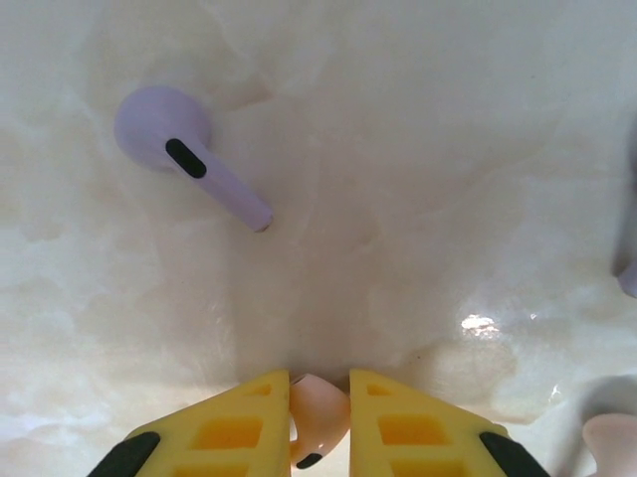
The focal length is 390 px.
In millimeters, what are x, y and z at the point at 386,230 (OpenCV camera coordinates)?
(14, -3, 80)

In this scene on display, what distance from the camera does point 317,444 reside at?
0.09 meters

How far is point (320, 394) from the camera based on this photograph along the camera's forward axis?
0.289 feet

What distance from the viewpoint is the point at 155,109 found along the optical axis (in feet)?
0.22

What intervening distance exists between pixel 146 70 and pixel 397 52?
4.7 cm

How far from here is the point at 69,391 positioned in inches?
4.02

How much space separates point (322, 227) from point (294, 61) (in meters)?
0.03

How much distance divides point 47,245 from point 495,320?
0.10 m

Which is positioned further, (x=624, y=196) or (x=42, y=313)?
(x=42, y=313)

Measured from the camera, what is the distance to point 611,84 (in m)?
0.07

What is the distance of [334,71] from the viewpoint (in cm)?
7.1

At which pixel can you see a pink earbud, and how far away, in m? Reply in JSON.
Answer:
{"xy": [318, 422], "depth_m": 0.085}

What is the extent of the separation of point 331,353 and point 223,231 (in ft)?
0.12

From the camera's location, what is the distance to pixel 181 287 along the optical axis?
0.09 meters

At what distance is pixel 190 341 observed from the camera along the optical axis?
3.68 inches

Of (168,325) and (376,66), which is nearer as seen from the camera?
(376,66)

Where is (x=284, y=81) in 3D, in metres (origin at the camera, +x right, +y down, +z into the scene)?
(-0.006, -0.030, 0.072)
